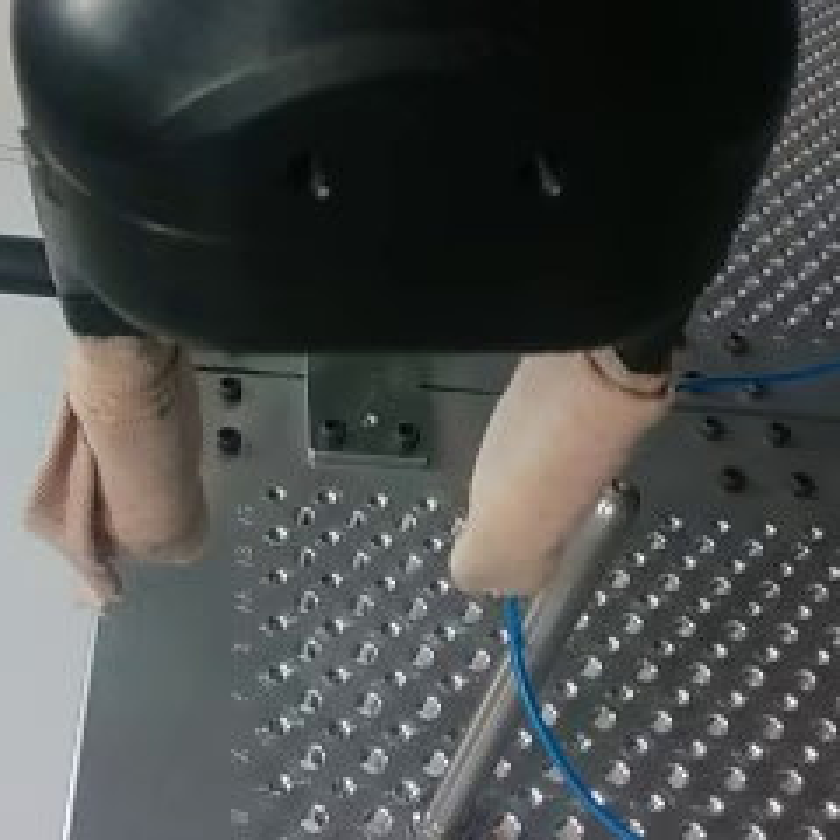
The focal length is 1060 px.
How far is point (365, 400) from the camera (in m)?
0.451
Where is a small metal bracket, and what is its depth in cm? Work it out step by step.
Location: (369, 407)
Endpoints: (306, 413), (432, 413)
Apparent size = 432 - 306 = 126 px
True size ≈ 5.6 cm
Depth = focal length × true size / apparent size = 1060 × 5.6 / 126 = 47.1 cm
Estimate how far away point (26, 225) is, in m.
1.599
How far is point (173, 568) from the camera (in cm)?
38.5
